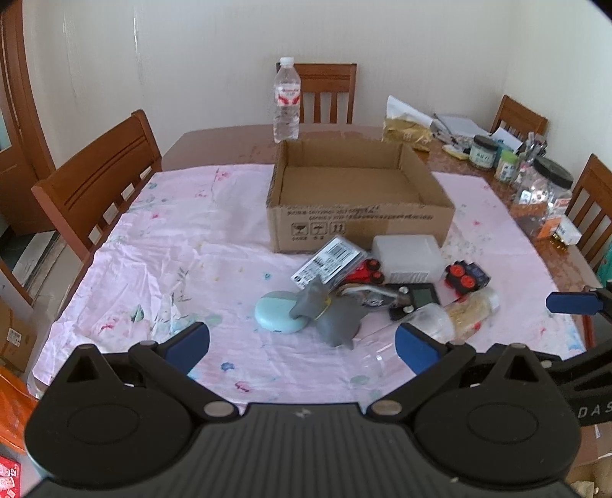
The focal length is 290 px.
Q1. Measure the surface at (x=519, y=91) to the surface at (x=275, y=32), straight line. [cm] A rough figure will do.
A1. 133 cm

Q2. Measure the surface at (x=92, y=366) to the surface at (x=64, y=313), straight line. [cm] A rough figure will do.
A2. 36 cm

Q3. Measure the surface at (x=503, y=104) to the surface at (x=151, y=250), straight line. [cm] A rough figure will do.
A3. 178 cm

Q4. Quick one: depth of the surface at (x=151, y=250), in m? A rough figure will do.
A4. 0.39 m

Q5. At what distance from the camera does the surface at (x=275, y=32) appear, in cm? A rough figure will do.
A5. 104 cm

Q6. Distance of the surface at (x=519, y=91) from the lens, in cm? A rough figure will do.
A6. 102 cm

